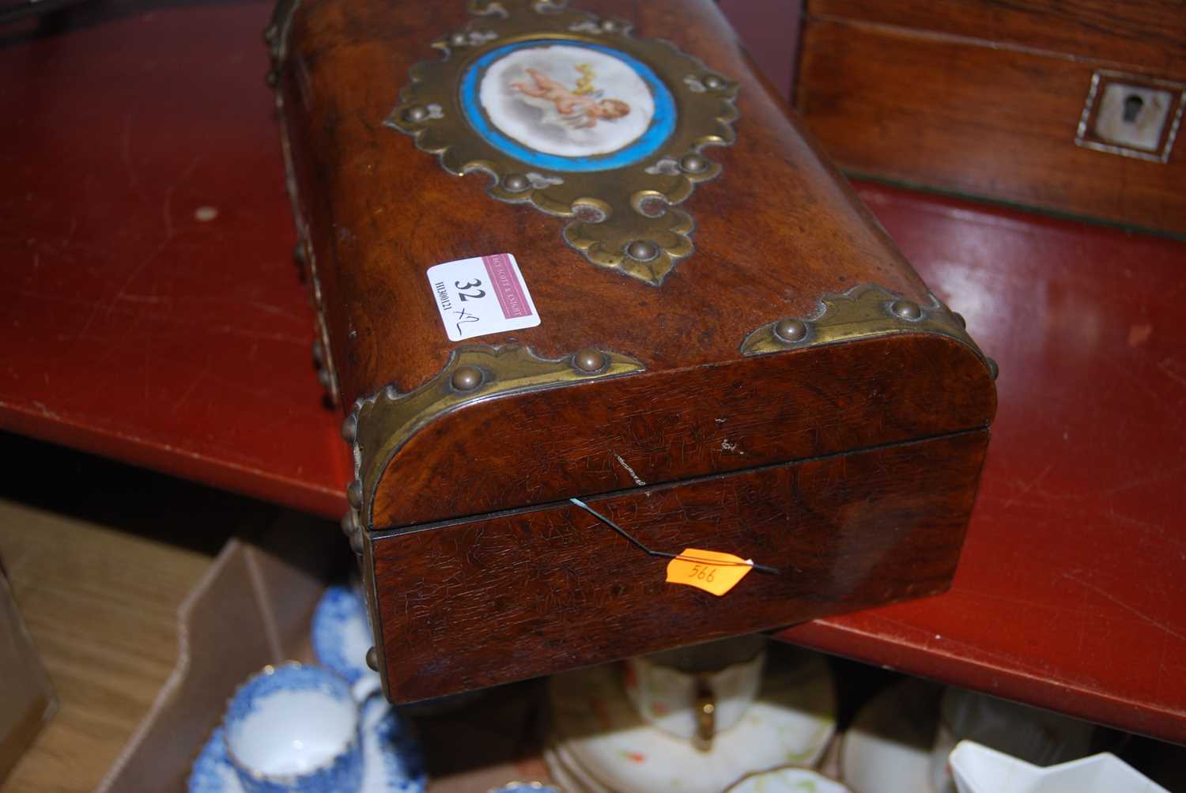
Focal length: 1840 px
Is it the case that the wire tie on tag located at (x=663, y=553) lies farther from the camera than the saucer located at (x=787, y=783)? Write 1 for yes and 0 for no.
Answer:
0
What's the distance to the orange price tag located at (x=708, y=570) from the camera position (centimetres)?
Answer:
I'd estimate 54.9 centimetres.
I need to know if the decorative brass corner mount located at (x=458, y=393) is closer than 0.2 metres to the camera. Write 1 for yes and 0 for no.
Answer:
0
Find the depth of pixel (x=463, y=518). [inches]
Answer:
20.2 inches, roughly.
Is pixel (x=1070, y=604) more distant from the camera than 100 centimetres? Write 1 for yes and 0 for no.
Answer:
0
